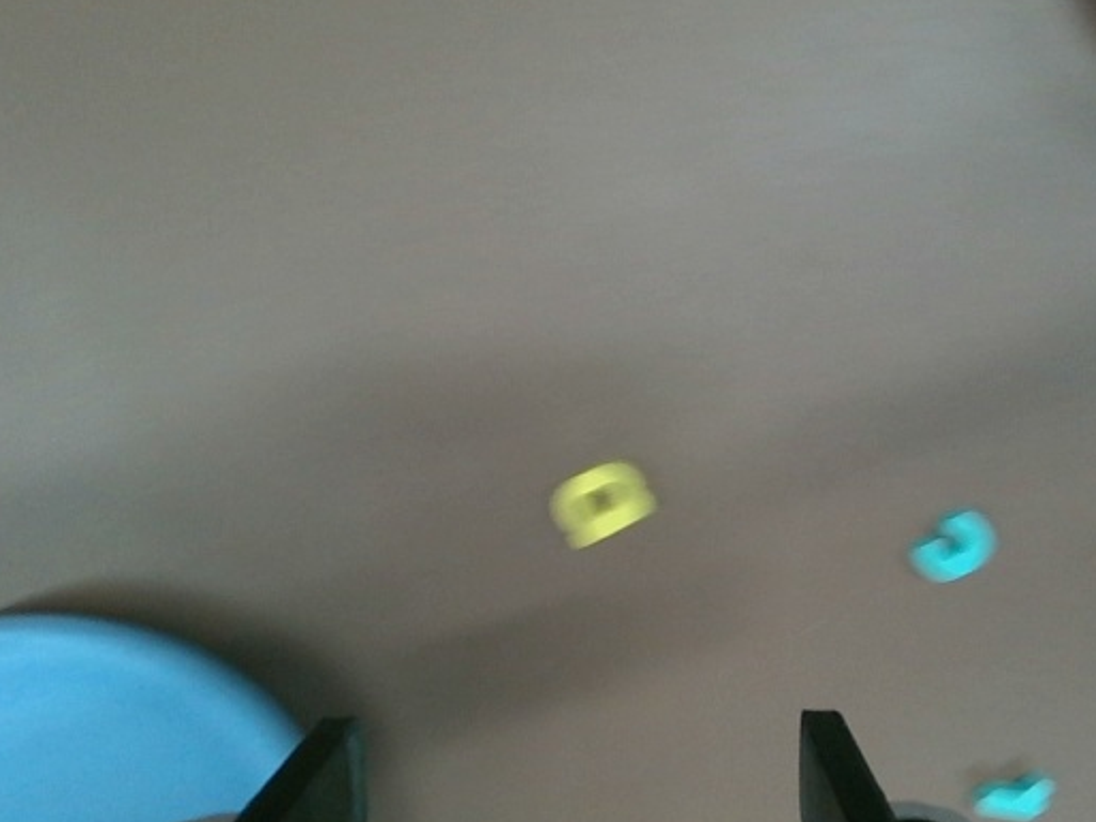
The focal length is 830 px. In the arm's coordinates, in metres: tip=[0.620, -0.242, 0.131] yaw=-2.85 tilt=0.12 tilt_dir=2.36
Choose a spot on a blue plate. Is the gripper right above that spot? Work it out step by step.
Blue plate: at (97, 733)
Going straight down, the gripper lands at: (585, 524)
Gap right in the picture ≈ -0.182 m
Gap up in the picture ≈ -0.074 m
Picture right, in the arm's axes = (cos(yaw), sin(yaw)) = (cos(-2.85), sin(-2.85)) = (-0.958, -0.287)
Picture up, in the arm's axes = (-sin(yaw), cos(yaw)) = (0.287, -0.958)
Move = gap right * picture right + gap up * picture up = -0.182 * (-0.958, -0.287) + (-0.074) * (0.287, -0.958) = (0.153, 0.123) m
New position = tip + move = (0.620, -0.242) + (0.153, 0.123) = (0.773, -0.119) m
Distance to move = sqrt(0.153^2 + 0.123^2) = 0.196 m
Lined up (within 0.02 m)? 0.196 >= 0.02, so no
